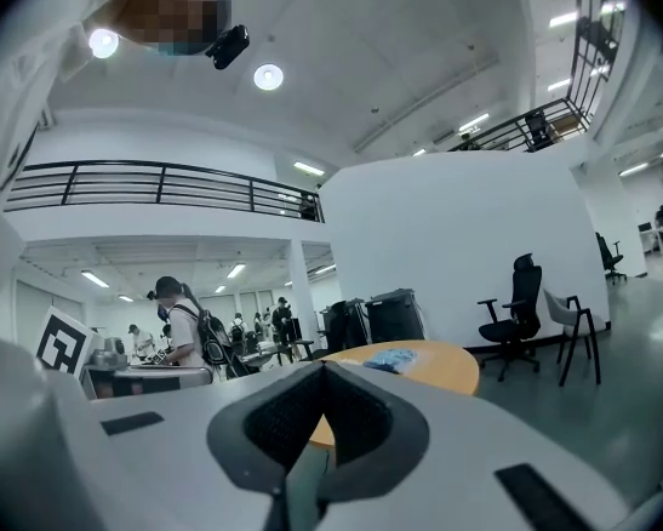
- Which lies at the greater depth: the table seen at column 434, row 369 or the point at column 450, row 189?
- The point at column 450, row 189
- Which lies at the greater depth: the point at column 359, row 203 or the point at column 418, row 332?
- The point at column 359, row 203
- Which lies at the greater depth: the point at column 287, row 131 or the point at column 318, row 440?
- The point at column 287, row 131
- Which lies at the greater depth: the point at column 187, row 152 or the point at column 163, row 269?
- The point at column 163, row 269
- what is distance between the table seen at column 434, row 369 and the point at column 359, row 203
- 2.84 meters
